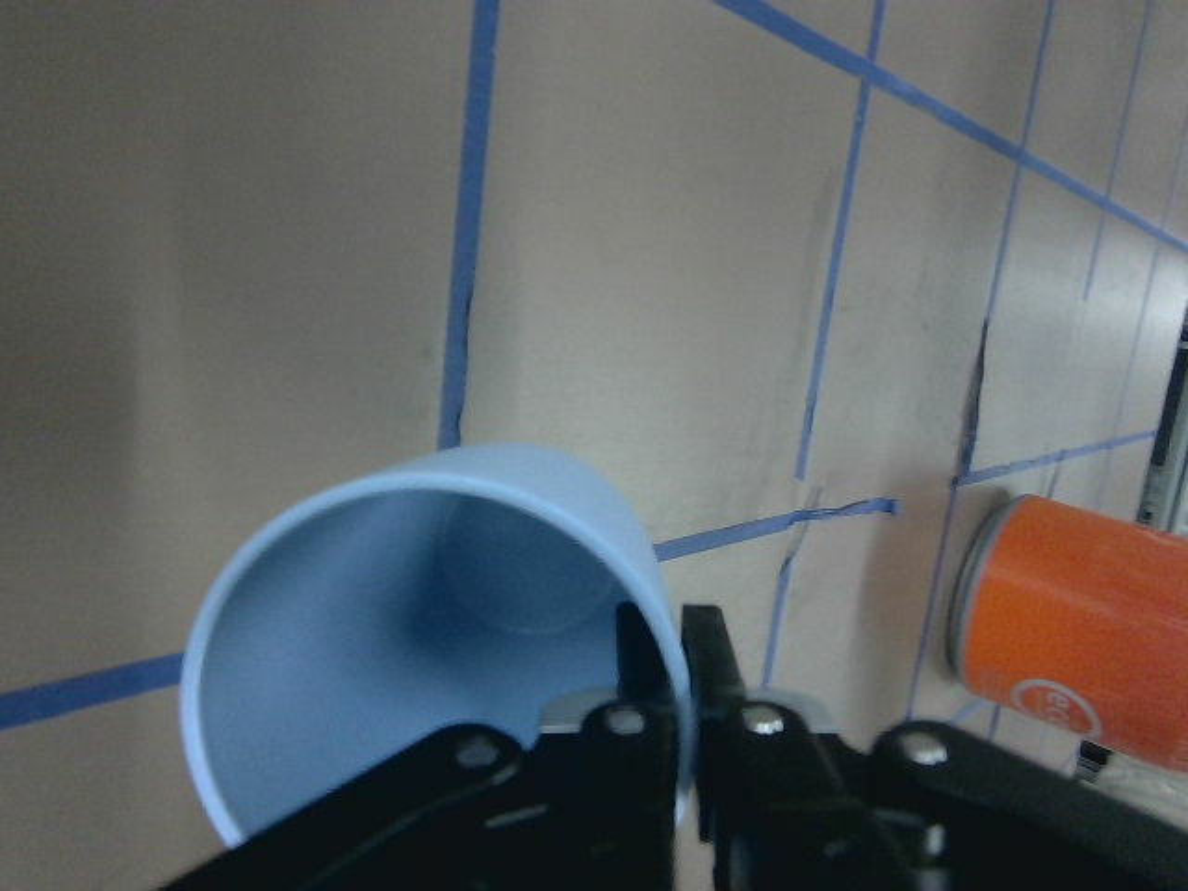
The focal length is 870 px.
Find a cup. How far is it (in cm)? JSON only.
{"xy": [442, 589], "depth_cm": 20.5}
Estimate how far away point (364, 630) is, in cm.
18.3
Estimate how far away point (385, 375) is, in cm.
27.3
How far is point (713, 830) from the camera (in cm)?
12.5
